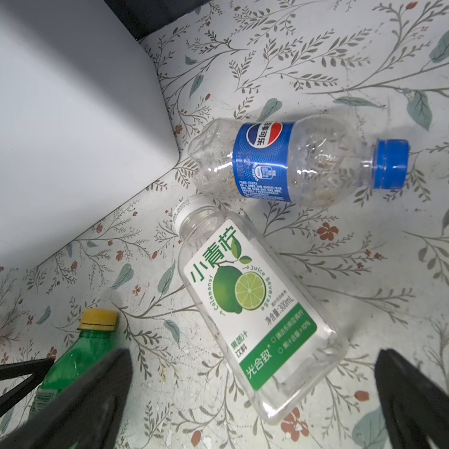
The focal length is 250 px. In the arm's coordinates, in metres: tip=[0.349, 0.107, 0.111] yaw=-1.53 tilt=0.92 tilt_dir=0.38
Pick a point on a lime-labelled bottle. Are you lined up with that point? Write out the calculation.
Lime-labelled bottle: pixel (280, 342)
Spot straight below the gripper: (291, 350)
Gap right in the picture ≈ -0.007 m
Gap up in the picture ≈ 0.004 m
Picture right, in the arm's axes = (cos(yaw), sin(yaw)) = (cos(-1.53), sin(-1.53)) = (0.041, -0.999)
Picture up, in the arm's axes = (-sin(yaw), cos(yaw)) = (0.999, 0.041)
Move = gap right × picture right + gap up × picture up = -0.007 × (0.041, -0.999) + 0.004 × (0.999, 0.041) = (0.004, 0.007) m
Goal = tip + move = (0.349, 0.107) + (0.004, 0.007) = (0.353, 0.114) m
Length of the move = √(0.004² + 0.007²) = 0.008 m
Lined up (within 0.02 m)? 0.008 < 0.02, so yes
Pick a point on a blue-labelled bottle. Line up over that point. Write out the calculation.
Blue-labelled bottle: pixel (305, 162)
Spot straight below the gripper: (291, 350)
Gap right in the picture ≈ 0.019 m
Gap up in the picture ≈ 0.103 m
Picture right, in the arm's axes = (cos(yaw), sin(yaw)) = (cos(-1.53), sin(-1.53)) = (0.041, -0.999)
Picture up, in the arm's axes = (-sin(yaw), cos(yaw)) = (0.999, 0.041)
Move = gap right × picture right + gap up × picture up = 0.019 × (0.041, -0.999) + 0.103 × (0.999, 0.041) = (0.104, -0.015) m
Goal = tip + move = (0.349, 0.107) + (0.104, -0.015) = (0.453, 0.092) m
Length of the move = √(0.104² + (-0.015)²) = 0.105 m
Lined up already (within 0.02 m)? 0.105 ≥ 0.02, so no
